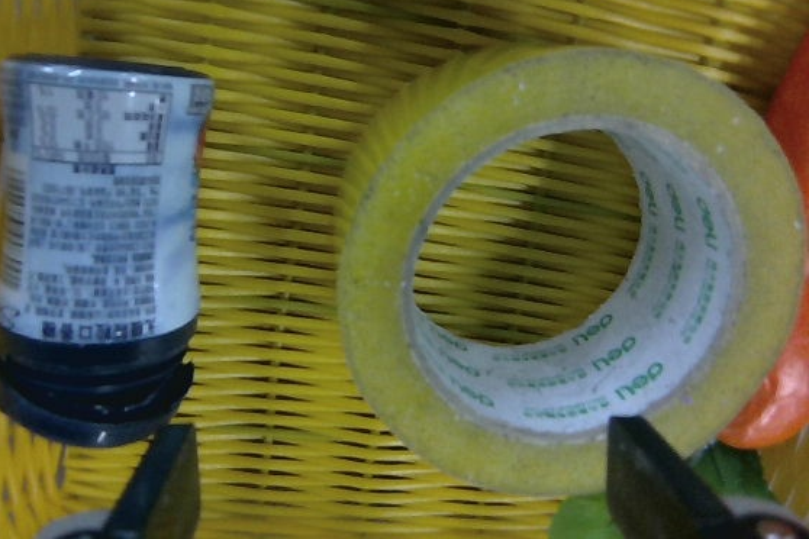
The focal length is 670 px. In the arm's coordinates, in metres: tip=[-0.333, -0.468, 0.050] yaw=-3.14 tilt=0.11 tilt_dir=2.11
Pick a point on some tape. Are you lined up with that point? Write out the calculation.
Tape: pixel (685, 339)
Spot straight below the gripper: (397, 433)
Gap right in the picture ≈ 0.075 m
Gap up in the picture ≈ 0.016 m
Picture right, in the arm's axes = (cos(yaw), sin(yaw)) = (cos(-3.14), sin(-3.14)) = (-1.000, -0.002)
Picture up, in the arm's axes = (-sin(yaw), cos(yaw)) = (0.002, -1.000)
Move = gap right · picture right + gap up · picture up = 0.075 · (-1.000, -0.002) + 0.016 · (0.002, -1.000) = (-0.075, -0.016) m
New position = tip + move = (-0.333, -0.468) + (-0.075, -0.016) = (-0.408, -0.484) m
Length of the move = √((-0.075)² + (-0.016)²) = 0.077 m
Lined up (within 0.02 m)? 0.077 ≥ 0.02, so no
